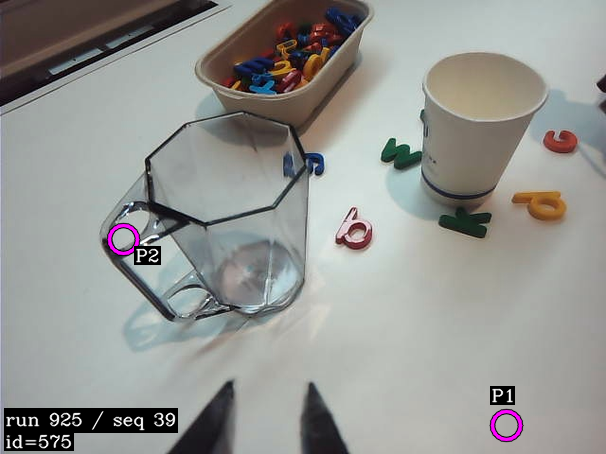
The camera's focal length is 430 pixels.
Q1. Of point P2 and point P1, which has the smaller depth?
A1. Looks like point P1.

